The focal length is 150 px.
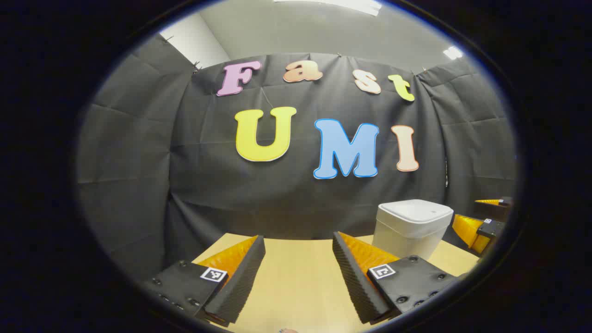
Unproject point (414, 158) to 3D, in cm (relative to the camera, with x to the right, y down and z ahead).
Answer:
(84.1, -9.3, 79.6)

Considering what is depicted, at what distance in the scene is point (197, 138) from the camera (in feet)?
2.579

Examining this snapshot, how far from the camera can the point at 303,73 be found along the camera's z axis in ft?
2.731

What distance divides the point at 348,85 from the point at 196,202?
52.93 inches

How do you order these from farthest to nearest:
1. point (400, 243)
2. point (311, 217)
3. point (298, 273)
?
point (311, 217), point (298, 273), point (400, 243)

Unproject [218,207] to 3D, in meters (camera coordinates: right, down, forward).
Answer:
(-0.455, 0.255, 0.769)

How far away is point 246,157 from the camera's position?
0.782m

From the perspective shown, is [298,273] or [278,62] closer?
[298,273]

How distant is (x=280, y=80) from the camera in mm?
820

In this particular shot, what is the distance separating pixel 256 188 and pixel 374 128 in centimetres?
81.4

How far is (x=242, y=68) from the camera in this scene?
0.823 meters

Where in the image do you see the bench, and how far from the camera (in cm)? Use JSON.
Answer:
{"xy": [296, 277], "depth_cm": 41.6}

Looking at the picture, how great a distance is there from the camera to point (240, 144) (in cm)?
78.4

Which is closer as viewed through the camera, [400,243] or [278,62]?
[400,243]

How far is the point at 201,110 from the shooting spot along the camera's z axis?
79.8 centimetres

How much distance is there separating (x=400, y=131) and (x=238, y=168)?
1085 mm

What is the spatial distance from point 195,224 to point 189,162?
1.527 ft

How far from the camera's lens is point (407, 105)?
2.733 ft
